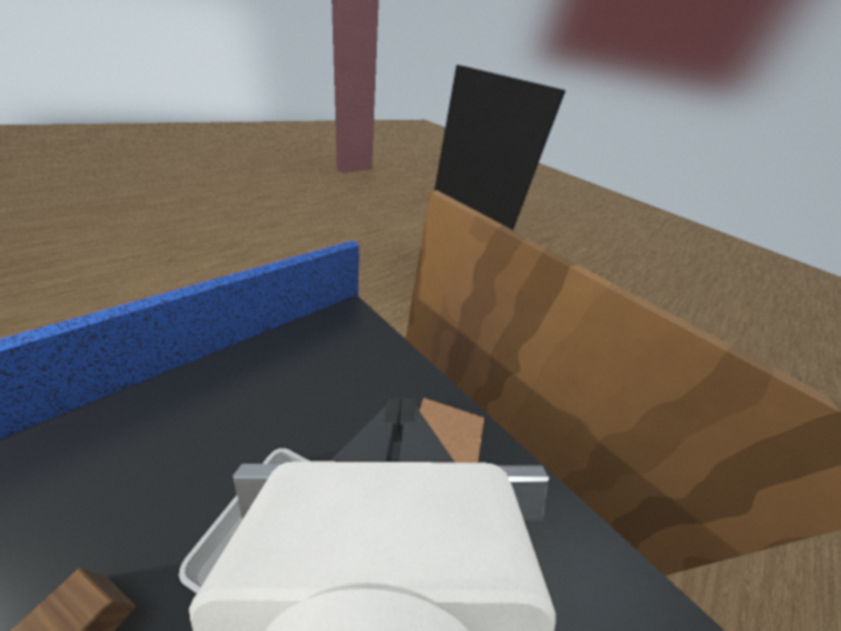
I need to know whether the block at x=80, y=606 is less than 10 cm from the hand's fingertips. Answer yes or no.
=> no
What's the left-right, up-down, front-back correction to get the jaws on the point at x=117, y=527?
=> Move the gripper 29.2 cm left, 20.3 cm down and 10.5 cm forward.
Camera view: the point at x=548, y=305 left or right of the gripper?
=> I'm going with right.
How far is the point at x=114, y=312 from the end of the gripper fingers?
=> The gap is 42.6 cm.
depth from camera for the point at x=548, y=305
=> The point at x=548, y=305 sits about 52.1 cm away.
